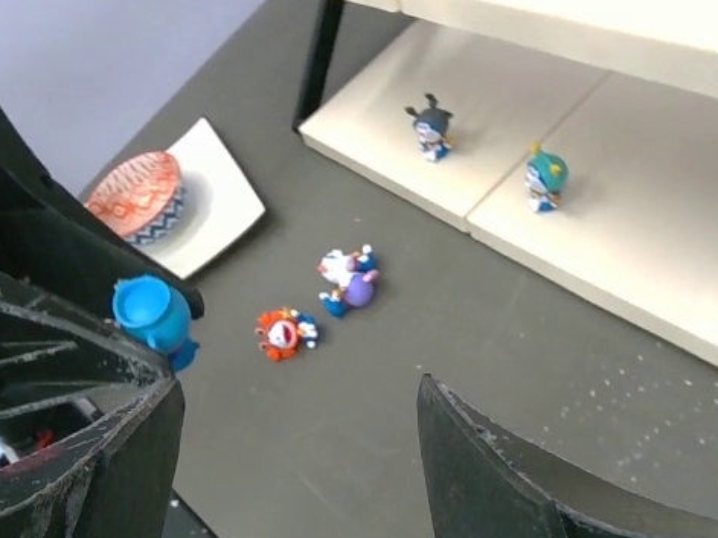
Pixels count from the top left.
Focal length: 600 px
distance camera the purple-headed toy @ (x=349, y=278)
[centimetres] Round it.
Somewhere near 49 centimetres.

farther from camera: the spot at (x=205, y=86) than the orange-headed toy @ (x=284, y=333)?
yes

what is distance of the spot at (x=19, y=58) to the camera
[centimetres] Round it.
Estimated at 70 centimetres.

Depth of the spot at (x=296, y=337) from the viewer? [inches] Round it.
Roughly 19 inches from the viewpoint.

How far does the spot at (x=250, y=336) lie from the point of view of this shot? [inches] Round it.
Roughly 21 inches from the viewpoint.

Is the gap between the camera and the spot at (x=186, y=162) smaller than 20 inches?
no

